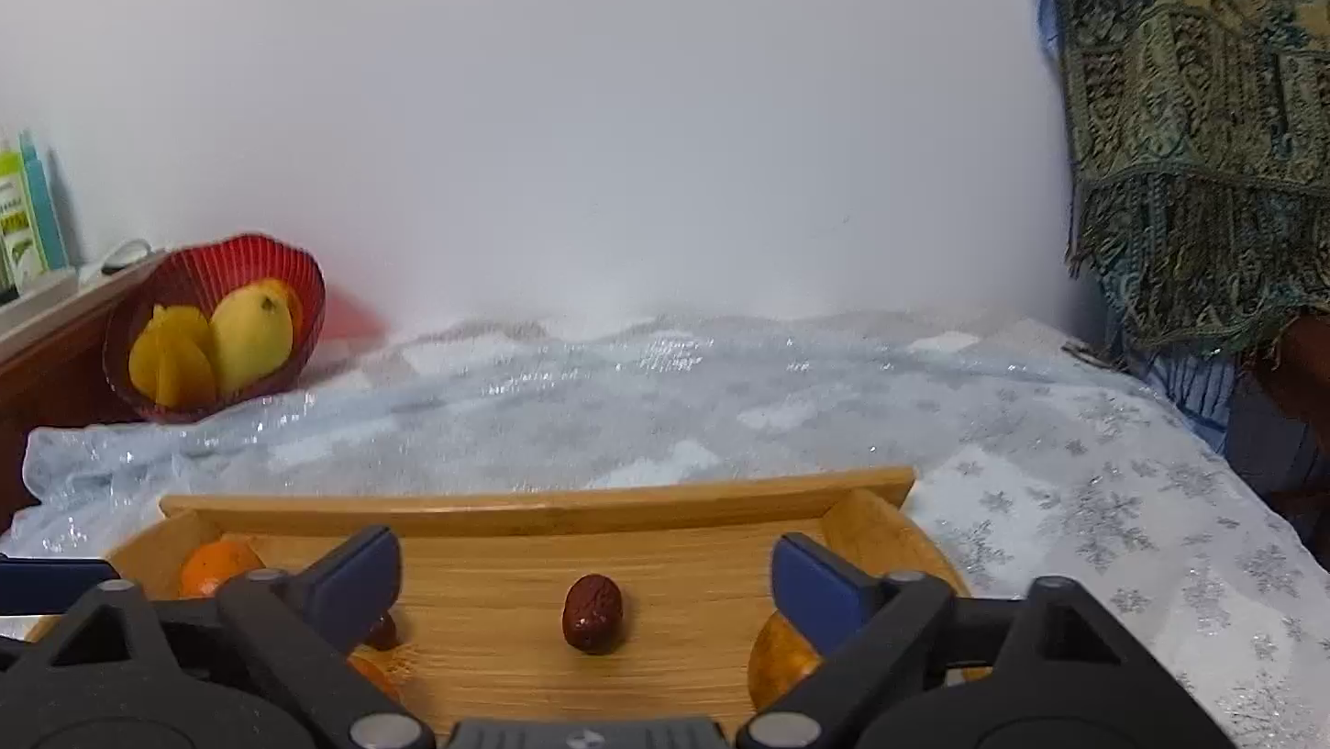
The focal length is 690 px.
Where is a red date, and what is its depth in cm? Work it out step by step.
Pixel: (594, 614)
Endpoints: (561, 614), (625, 614)
Span in the image = 625 - 561 = 64 px
Real span ≈ 2.2 cm
Distance from the camera = focal length · real span / span in the image = 690 · 2.2 / 64 = 23.7 cm
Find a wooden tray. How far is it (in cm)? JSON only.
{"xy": [542, 511], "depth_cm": 28.5}
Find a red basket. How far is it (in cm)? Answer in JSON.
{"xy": [249, 263], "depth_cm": 58.4}
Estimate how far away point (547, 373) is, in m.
0.475
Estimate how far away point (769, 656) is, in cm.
17.4
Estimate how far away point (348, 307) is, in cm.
66.6
